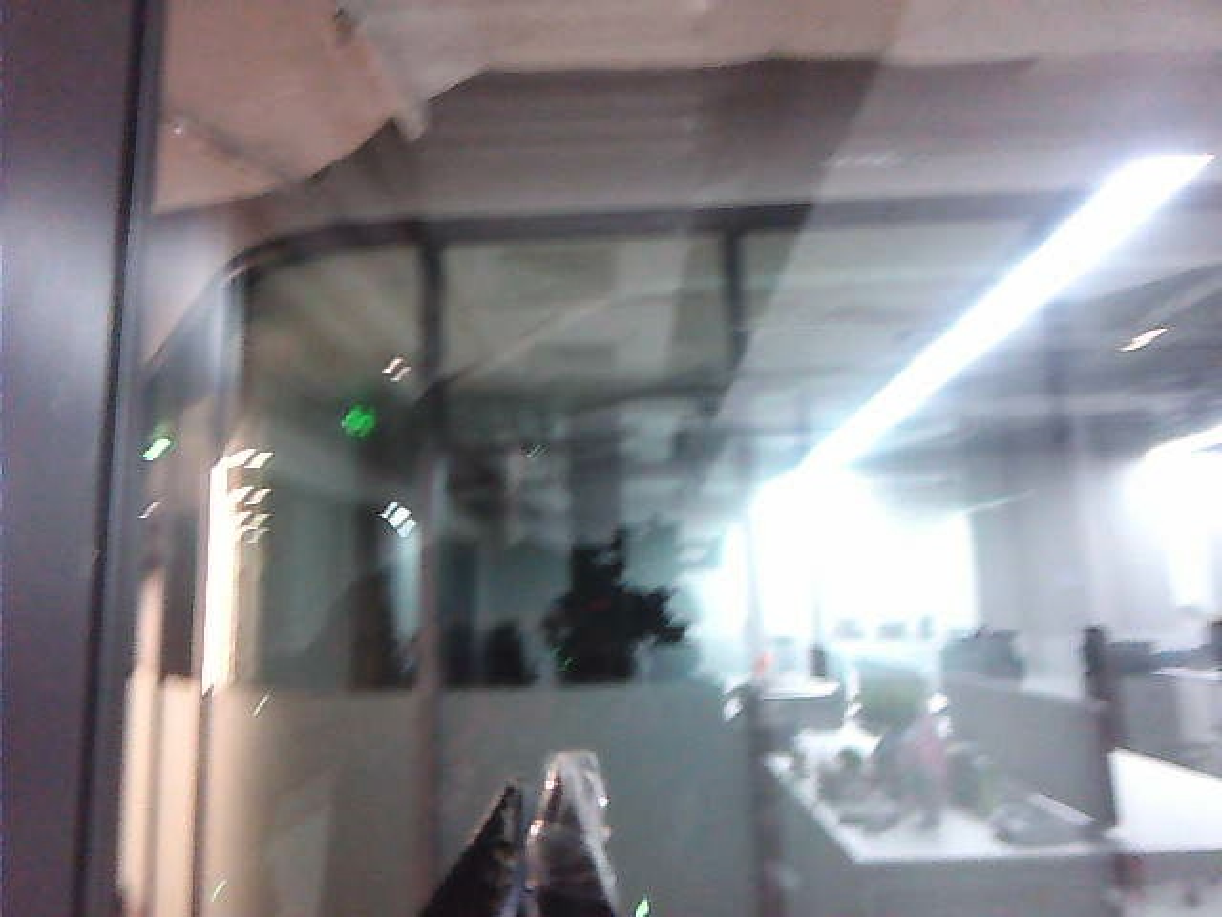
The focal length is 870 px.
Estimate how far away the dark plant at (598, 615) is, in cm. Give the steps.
Real size ~ 33.5 cm
Endpoints: (571, 578), (637, 667)
Size in pixels = sqrt((637 - 571)**2 + (667 - 578)**2) = 111 px
Distance = focal length * real size / size in pixels = 870 * 33.5 / 111 = 262.6 cm
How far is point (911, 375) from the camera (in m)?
2.638
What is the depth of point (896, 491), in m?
2.622
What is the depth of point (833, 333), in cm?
269.2
